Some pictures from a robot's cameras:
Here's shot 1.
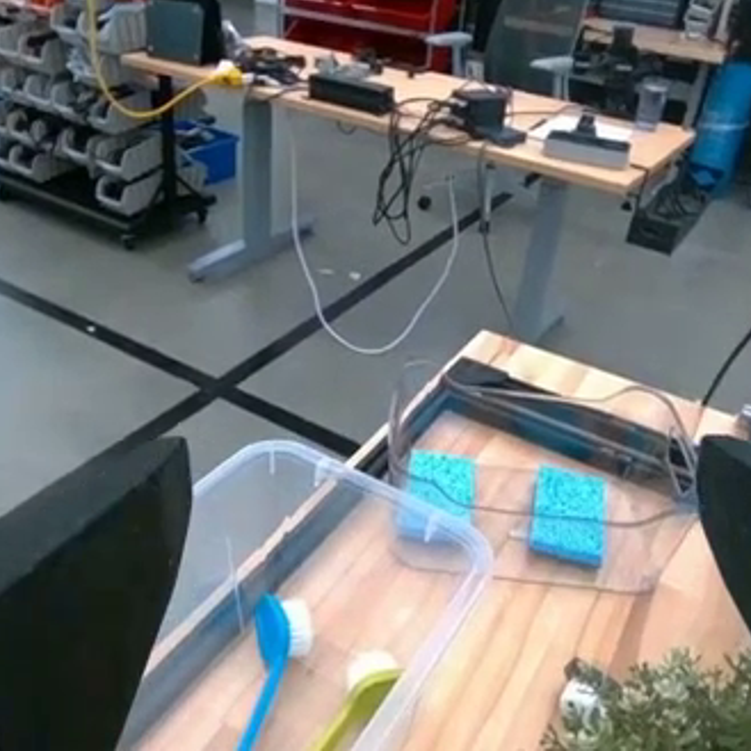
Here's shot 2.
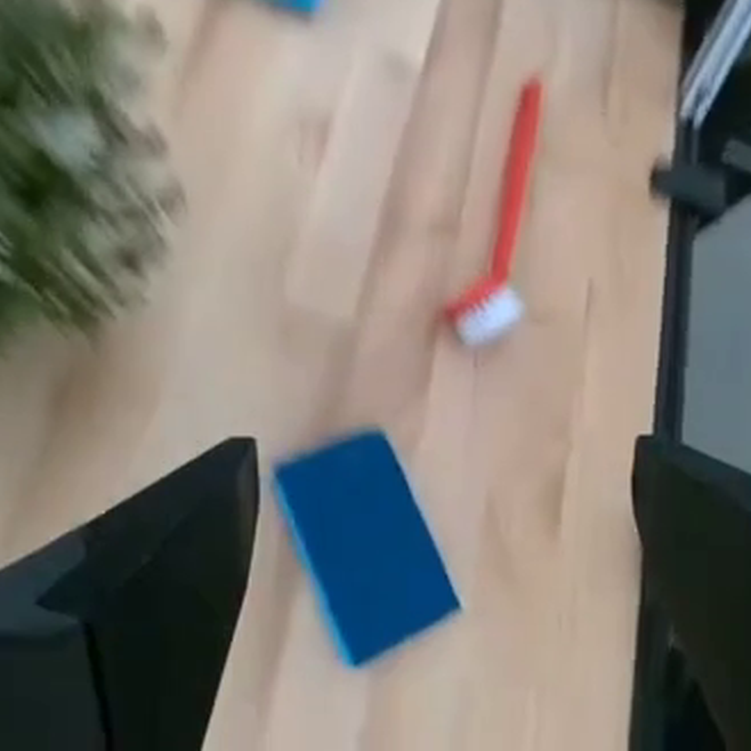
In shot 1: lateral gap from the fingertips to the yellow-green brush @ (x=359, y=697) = left: 2.8 cm
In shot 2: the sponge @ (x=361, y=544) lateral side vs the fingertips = left
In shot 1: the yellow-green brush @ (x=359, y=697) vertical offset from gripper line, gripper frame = down: 32.8 cm
